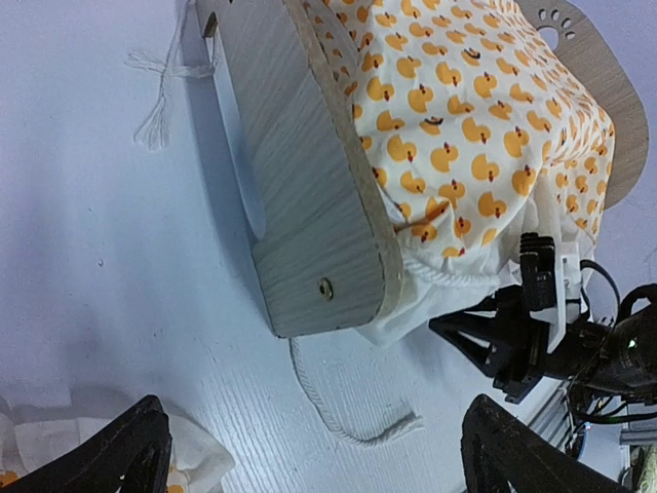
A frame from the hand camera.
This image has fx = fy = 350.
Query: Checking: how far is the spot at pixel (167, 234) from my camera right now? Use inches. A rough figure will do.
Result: 10 inches
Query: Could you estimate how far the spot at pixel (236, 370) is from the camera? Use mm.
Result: 243 millimeters
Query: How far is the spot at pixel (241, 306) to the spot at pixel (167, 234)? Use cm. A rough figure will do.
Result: 8 centimeters
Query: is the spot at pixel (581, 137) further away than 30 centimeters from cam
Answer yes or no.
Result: No
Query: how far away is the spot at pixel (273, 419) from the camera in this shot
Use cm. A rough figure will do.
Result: 24 centimeters
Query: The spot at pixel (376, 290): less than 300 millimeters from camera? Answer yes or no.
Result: Yes
